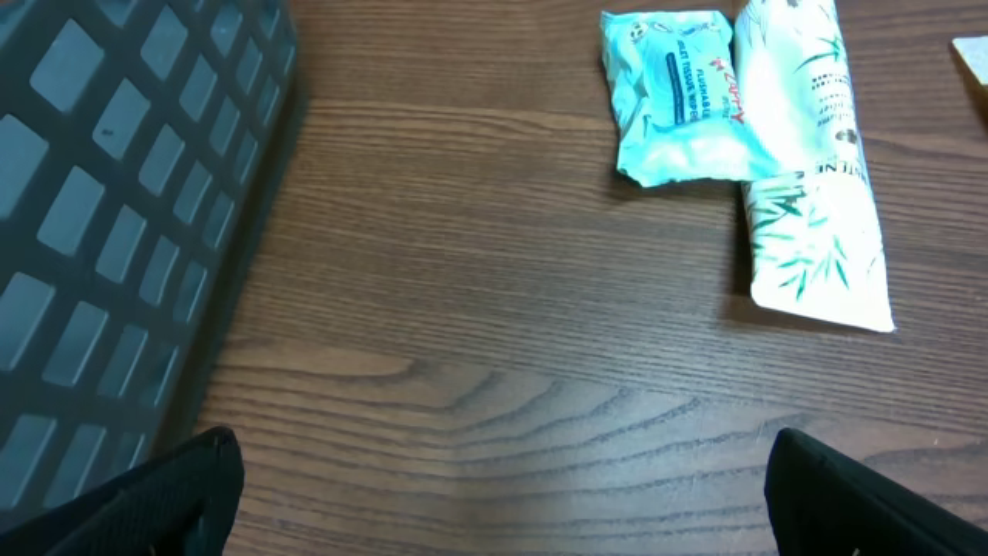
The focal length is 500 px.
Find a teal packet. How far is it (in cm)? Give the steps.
Position in the image: (687, 136)
Edge pixels: (614, 105), (738, 88)
Apparent size = √((738 - 614)² + (105 - 88)²) = 125 px
True size ≈ 6.5 cm
Depth = focal length × true size / apparent size = 500 × 6.5 / 125 = 26.0 cm
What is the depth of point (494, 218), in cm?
27.8
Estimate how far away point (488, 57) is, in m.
0.327
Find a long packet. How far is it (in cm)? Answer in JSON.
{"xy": [811, 213], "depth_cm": 22.6}
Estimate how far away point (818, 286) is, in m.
0.225
